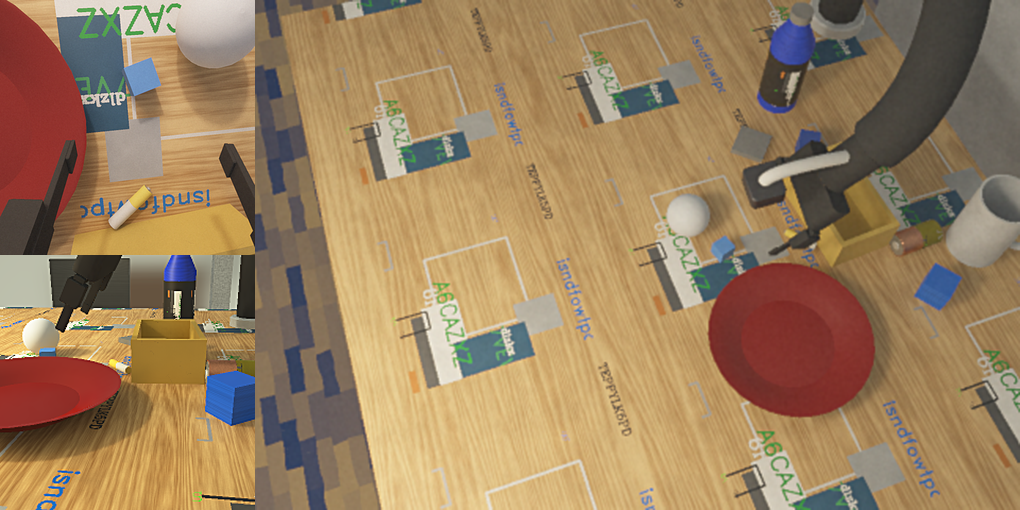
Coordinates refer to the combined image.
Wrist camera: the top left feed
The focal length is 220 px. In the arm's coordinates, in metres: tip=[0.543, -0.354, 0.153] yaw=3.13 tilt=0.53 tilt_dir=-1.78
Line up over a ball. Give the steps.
Ball: pixel (215, 31)
Where the gripper would land: (133, 130)
Error right in the picture ≈ 0.041 m
Error up in the picture ≈ 0.067 m
Picture right, in the arm's axes = (cos(yaw), sin(yaw)) = (cos(3.13), sin(3.13)) = (-1.000, 0.012)
Picture up, in the arm's axes = (-sin(yaw), cos(yaw)) = (-0.012, -1.000)
Move = error right * picture right + error up * picture up = 0.041 * (-1.000, 0.012) + 0.067 * (-0.012, -1.000) = (-0.042, -0.067) m
New position = tip + move = (0.543, -0.354) + (-0.042, -0.067) = (0.501, -0.421) m
Length of the move = sqrt((-0.042)^2 + (-0.067)^2) = 0.079 m
Lined up before the move (within 0.02 m)? 0.079 >= 0.02, so no
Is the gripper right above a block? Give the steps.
Block: pixel (141, 77)
Where the gripper would land: (133, 130)
Error right in the picture ≈ 0.003 m
Error up in the picture ≈ 0.042 m
Picture right, in the arm's axes = (cos(yaw), sin(yaw)) = (cos(3.13), sin(3.13)) = (-1.000, 0.012)
Picture up, in the arm's axes = (-sin(yaw), cos(yaw)) = (-0.012, -1.000)
Move = error right * picture right + error up * picture up = 0.003 * (-1.000, 0.012) + 0.042 * (-0.012, -1.000) = (-0.004, -0.042) m
New position = tip + move = (0.543, -0.354) + (-0.004, -0.042) = (0.539, -0.396) m
Length of the move = sqrt((-0.004)^2 + (-0.042)^2) = 0.042 m
Lined up (within 0.02 m)? 0.042 >= 0.02, so no
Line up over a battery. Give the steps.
Battery: pixel (130, 207)
Where the gripper would land: (133, 130)
Error right in the picture ≈ -0.002 m
Error up in the picture ≈ -0.063 m
Picture right, in the arm's axes = (cos(yaw), sin(yaw)) = (cos(3.13), sin(3.13)) = (-1.000, 0.012)
Picture up, in the arm's axes = (-sin(yaw), cos(yaw)) = (-0.012, -1.000)
Move = error right * picture right + error up * picture up = -0.002 * (-1.000, 0.012) + (-0.063) * (-0.012, -1.000) = (0.003, 0.063) m
New position = tip + move = (0.543, -0.354) + (0.003, 0.063) = (0.546, -0.291) m
Length of the move = sqrt(0.003^2 + 0.063^2) = 0.063 m
Lined up before the move (within 0.02 m)? 0.063 >= 0.02, so no
